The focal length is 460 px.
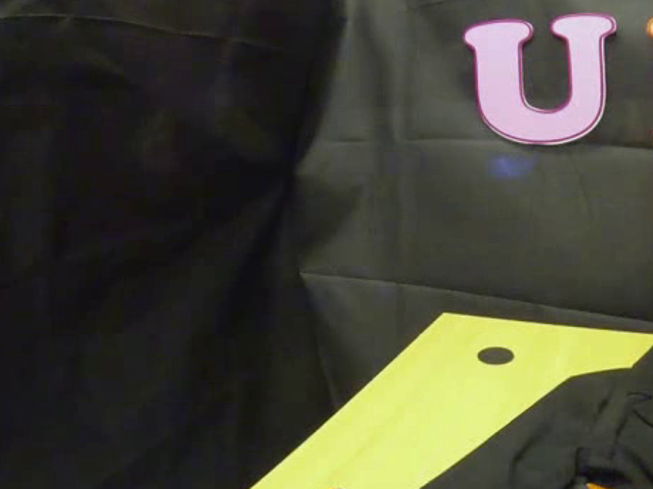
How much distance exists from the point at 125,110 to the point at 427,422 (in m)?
0.630

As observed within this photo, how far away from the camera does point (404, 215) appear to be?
0.913m

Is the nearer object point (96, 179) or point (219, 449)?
point (96, 179)

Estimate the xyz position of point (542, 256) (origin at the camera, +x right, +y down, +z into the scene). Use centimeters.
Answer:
(39.5, 2.2, 75.9)

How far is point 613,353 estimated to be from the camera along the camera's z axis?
48.9 cm

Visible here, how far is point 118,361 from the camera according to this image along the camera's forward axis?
24.48 inches

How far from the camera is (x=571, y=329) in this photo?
0.586 meters

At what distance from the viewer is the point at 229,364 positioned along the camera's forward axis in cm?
83.2

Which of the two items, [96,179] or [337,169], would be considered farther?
[337,169]

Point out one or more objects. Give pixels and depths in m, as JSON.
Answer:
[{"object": "table", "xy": [409, 420], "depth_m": 0.440}]

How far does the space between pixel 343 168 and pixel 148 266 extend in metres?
0.486

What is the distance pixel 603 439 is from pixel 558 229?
51.0 cm

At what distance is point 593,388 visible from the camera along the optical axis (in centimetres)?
40.9

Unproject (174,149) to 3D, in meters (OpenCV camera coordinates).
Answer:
(-0.259, -0.175, 0.704)

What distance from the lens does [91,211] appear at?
0.587 meters

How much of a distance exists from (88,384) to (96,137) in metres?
0.386

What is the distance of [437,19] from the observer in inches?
33.11
